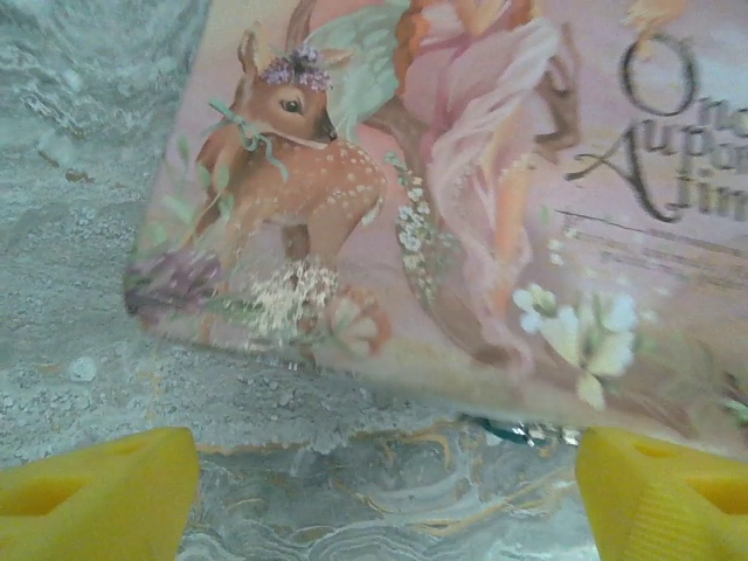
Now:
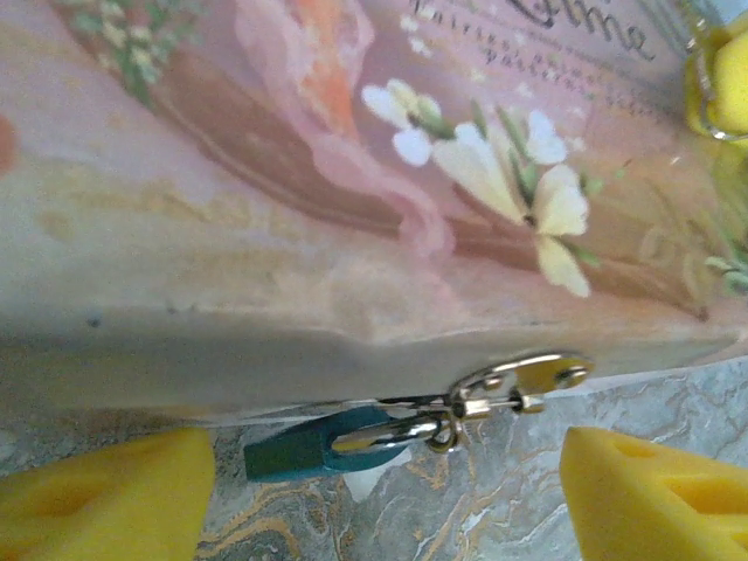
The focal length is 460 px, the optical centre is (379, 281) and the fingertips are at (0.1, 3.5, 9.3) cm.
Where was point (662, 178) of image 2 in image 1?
[720, 340]
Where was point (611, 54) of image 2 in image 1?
[734, 235]
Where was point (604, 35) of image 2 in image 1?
[736, 216]
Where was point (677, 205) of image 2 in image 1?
[720, 360]
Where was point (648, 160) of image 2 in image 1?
[714, 326]
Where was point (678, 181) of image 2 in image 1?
[736, 343]
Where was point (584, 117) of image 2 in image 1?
[669, 294]
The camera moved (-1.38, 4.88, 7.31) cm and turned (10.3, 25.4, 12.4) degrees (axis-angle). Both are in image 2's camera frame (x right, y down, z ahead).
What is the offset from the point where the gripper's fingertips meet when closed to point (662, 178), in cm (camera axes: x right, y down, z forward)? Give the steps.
Same point in image 1: (720, 340)
Lens distortion: small
With the camera's turn undone = (720, 340) rotated by (-10.3, -25.4, -12.4) degrees = (486, 364)
Disparity in y = 364 - 178 = 186 px
Pixels from centre = 364 - 281 = 83 px
Depth = (focal length × move down - pixels from centre × move ahead) / disparity = (460 × 4.88 - 83 × 7.31) / 186 = (2244.8 - 606.73) / 186 = 1638.07 / 186 = 8.8 cm
Right of the camera = (x - centre x) × depth / focal length = (662 - 379) × 8.8 / 460 = 5.4 cm
Down from the camera = (y - centre y) × depth / focal length = (178 - 281) × 8.8 / 460 = -2.0 cm
From the fingertips = (right, down, depth) - fingertips = (5.4, -2.0, 8.8) - (0.1, 3.5, 9.3) = (5.3, -5.5, -0.5) cm
Between the fingers? no
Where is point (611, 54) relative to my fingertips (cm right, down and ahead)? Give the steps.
Same point in image 1: (734, 235)
Lens distortion: small
With the camera's turn undone = (734, 235) rotated by (-10.3, -25.4, -12.4) degrees = (472, 278)
Disparity in y = 278 - 54 = 224 px
Pixels from centre = 278 - 281 = -3 px
Depth = (focal length × move down - pixels from centre × move ahead) / disparity = (460 × 4.88 - (-3) × 7.31) / 224 = (2244.8 - (-21.93)) / 224 = 2266.73 / 224 = 10.1 cm
Right of the camera ≈ 5.2 cm
Down from the camera ≈ -5.1 cm
From the fingertips = (right, down, depth) - fingertips = (5.2, -5.1, 10.1) - (0.1, 3.5, 9.3) = (5.1, -8.6, 0.8) cm
Between the fingers? no
